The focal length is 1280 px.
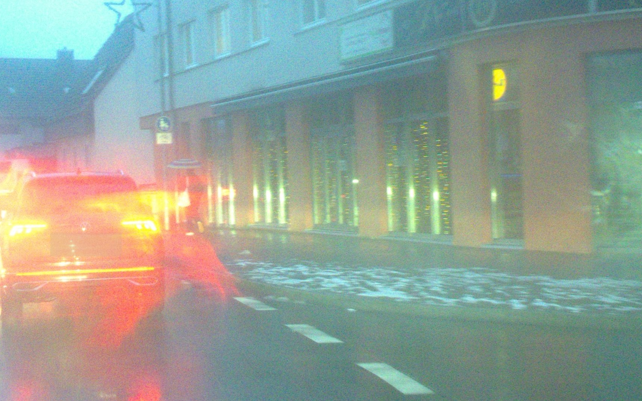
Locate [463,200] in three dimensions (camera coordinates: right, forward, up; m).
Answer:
(2.36, 21.07, 0.00)

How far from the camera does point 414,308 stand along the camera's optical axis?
14440 mm

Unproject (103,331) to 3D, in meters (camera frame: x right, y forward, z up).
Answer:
(-2.24, 13.14, -1.35)

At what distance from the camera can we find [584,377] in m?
18.7

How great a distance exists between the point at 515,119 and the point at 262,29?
12.4 meters

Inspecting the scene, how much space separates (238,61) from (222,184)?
429cm

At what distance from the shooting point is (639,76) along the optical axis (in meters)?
19.7

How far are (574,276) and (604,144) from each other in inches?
119

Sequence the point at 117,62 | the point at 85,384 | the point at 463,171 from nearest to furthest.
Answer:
the point at 85,384, the point at 463,171, the point at 117,62

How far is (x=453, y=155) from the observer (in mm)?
22060

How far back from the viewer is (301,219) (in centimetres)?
2846

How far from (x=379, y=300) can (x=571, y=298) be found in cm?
218

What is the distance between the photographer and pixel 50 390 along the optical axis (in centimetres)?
1303

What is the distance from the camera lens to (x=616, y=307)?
1398 centimetres

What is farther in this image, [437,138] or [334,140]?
[334,140]

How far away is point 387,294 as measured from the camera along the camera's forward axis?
1508 centimetres

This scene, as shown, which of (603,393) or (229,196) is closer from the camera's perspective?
(603,393)

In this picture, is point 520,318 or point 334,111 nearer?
point 520,318

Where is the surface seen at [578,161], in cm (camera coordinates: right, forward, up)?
(376, 1864, 56)

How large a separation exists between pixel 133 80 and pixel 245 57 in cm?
1954

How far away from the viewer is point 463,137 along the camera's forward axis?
68.8 ft

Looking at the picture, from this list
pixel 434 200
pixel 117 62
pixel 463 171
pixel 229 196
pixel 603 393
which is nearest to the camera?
pixel 603 393

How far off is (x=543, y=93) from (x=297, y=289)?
545cm
